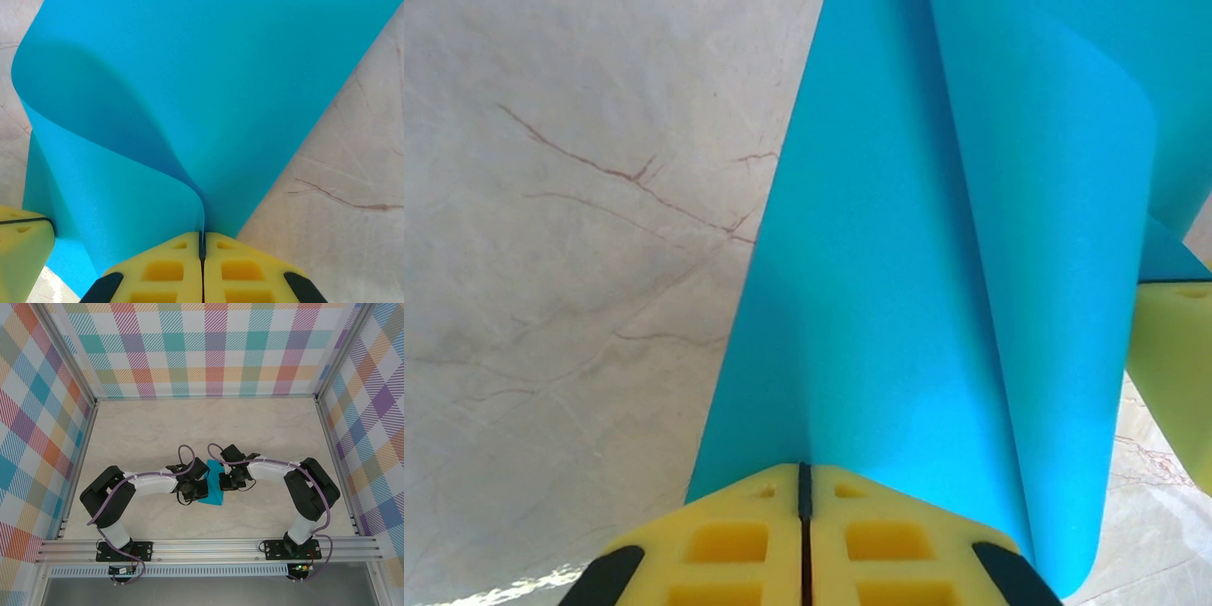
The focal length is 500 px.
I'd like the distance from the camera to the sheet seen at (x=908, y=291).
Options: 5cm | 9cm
9cm
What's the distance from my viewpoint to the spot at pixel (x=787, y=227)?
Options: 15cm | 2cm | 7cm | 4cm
7cm
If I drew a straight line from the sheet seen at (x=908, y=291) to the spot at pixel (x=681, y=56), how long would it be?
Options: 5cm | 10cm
5cm
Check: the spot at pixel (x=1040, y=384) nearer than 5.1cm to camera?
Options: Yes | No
No
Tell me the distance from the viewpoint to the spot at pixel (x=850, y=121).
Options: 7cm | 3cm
7cm
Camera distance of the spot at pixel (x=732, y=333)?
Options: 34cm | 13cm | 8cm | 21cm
8cm
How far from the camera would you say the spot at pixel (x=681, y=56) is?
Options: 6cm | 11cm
6cm
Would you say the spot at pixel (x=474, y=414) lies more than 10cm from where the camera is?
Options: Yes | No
No
